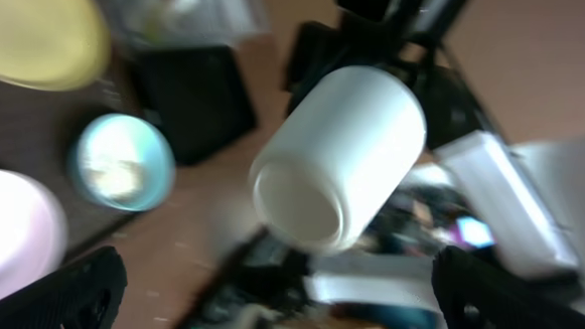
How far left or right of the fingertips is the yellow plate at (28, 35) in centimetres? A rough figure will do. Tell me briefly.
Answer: Around 28 centimeters to the left.
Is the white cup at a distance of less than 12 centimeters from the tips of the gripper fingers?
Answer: Yes.
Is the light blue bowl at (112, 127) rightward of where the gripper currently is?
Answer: No.
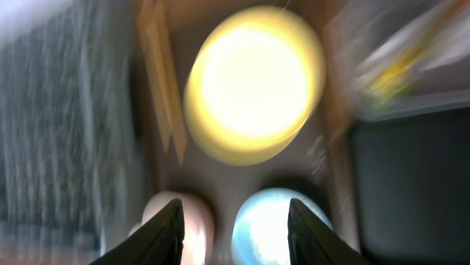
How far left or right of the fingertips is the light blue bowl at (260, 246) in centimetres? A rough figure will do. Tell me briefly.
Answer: Around 4 centimeters to the right.
